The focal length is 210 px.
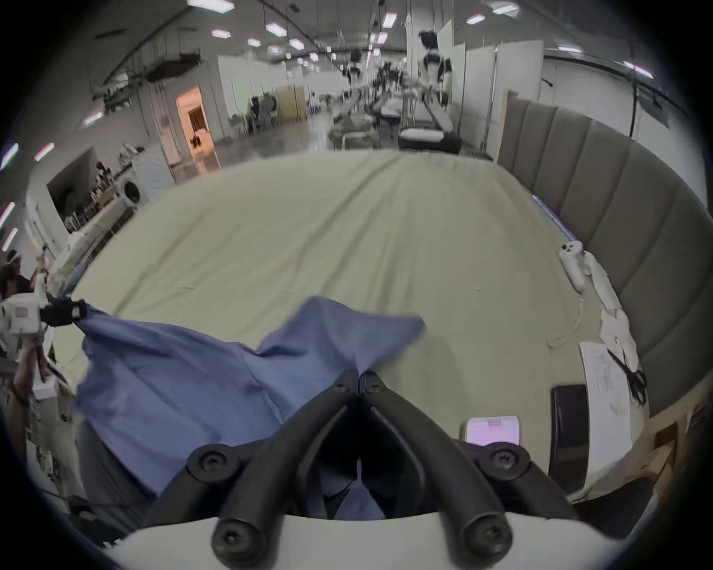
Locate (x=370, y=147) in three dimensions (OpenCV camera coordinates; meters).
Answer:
(0.096, -0.918, 1.216)

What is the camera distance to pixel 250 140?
471.1 centimetres

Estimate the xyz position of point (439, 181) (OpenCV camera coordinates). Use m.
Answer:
(0.262, -0.327, 0.583)

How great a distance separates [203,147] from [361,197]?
26.756 feet

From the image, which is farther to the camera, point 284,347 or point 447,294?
point 447,294

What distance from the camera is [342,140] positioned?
118.5 cm

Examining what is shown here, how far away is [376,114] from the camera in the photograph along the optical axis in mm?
3664

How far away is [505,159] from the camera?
661mm

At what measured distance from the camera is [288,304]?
0.956 ft

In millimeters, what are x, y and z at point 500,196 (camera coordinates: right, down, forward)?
(449, -276, 523)

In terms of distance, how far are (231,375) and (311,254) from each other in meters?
0.23

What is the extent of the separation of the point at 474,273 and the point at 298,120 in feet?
26.18

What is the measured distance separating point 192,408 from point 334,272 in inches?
10.85

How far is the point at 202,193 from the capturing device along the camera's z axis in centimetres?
67.2

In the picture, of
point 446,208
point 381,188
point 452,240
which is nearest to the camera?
point 452,240

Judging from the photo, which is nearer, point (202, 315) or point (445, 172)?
point (202, 315)

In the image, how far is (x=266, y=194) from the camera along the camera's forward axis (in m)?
0.56

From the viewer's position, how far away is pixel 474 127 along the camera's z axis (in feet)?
7.82

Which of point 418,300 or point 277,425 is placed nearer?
point 277,425

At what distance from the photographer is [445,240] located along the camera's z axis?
37.6cm

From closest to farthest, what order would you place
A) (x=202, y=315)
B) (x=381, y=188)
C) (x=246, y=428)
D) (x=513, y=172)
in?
1. (x=246, y=428)
2. (x=202, y=315)
3. (x=381, y=188)
4. (x=513, y=172)

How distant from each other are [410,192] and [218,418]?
1.988 ft

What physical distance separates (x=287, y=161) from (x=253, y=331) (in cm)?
86.1
